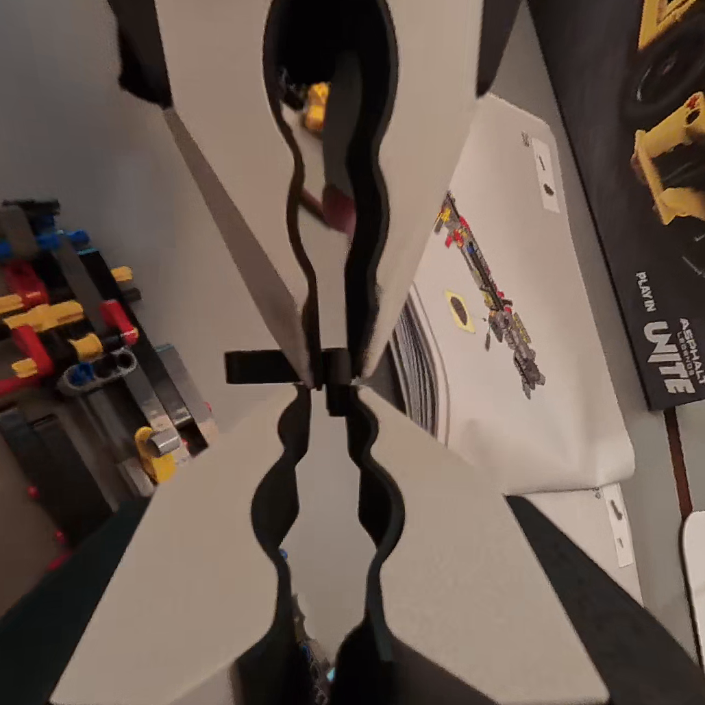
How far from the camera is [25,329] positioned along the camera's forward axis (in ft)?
0.516

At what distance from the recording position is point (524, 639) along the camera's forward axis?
6.6 centimetres

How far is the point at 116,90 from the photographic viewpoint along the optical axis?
0.235 metres

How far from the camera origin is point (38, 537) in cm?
16.2

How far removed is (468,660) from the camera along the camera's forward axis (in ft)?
0.206

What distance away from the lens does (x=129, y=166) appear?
0.745ft

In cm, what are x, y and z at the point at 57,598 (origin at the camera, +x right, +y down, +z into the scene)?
(-4.1, 3.5, 7.0)

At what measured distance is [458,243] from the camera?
0.329m

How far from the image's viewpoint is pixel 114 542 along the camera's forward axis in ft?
0.265

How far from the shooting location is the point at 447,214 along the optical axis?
1.095ft

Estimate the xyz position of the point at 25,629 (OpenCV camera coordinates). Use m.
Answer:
(-0.043, 0.037, 0.065)
